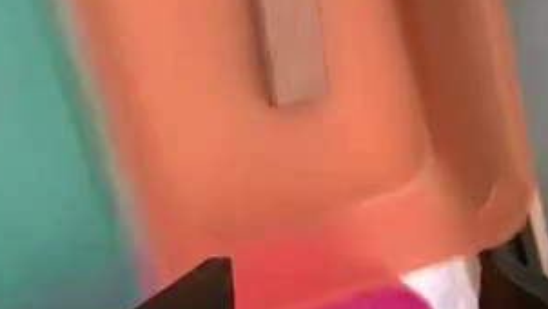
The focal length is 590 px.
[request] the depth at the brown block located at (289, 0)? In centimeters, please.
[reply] Looks like 23.5 cm.
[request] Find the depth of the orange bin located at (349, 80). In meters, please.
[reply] Looks like 0.253 m.
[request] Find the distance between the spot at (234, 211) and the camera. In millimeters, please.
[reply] Somewhere near 251 mm.
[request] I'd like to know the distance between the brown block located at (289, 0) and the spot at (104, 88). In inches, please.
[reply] Just about 3.1 in.
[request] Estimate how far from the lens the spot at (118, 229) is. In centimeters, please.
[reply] Looks like 24.4 cm.
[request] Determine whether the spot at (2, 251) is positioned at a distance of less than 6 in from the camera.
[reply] No
